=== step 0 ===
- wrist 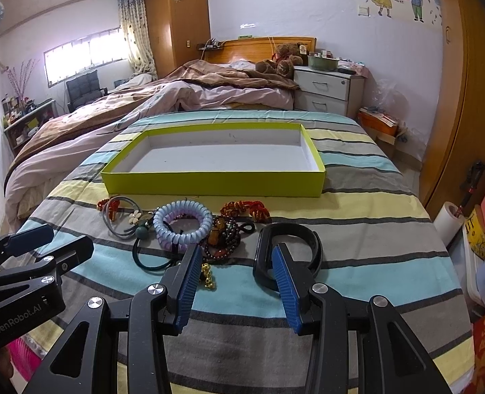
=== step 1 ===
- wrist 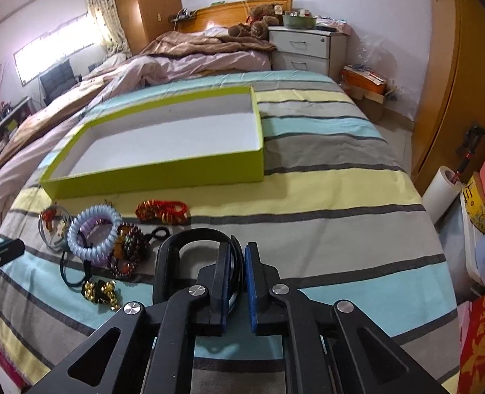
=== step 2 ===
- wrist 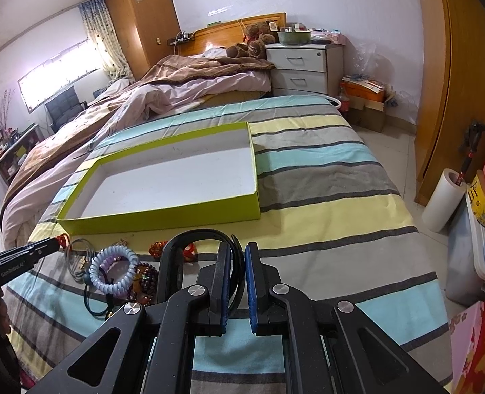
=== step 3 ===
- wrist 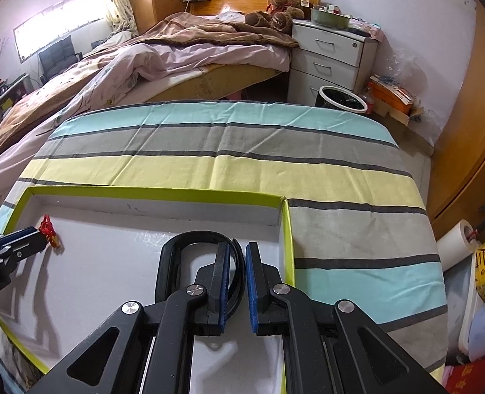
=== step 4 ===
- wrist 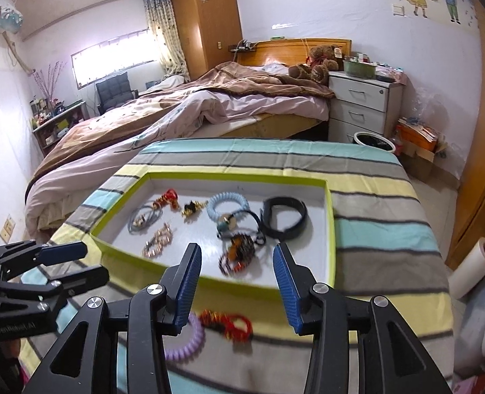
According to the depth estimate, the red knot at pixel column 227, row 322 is 14.5 cm from the camera.
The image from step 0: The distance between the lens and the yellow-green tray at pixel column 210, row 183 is 22.3 cm.
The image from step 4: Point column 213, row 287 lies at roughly 17.5 cm from the camera.
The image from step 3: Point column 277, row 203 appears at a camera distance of 13.2 cm.
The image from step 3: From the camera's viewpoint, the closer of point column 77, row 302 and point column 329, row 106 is point column 77, row 302.
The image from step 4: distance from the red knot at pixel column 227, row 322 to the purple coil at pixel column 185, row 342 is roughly 4.5 cm
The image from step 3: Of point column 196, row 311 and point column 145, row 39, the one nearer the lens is point column 196, row 311.
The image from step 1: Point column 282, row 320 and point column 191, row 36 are 212.0 cm apart.
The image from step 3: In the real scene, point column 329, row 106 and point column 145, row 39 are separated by 80.2 cm, point to point.
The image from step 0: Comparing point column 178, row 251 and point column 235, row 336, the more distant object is point column 178, row 251.
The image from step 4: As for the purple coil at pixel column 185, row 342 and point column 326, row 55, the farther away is point column 326, row 55.
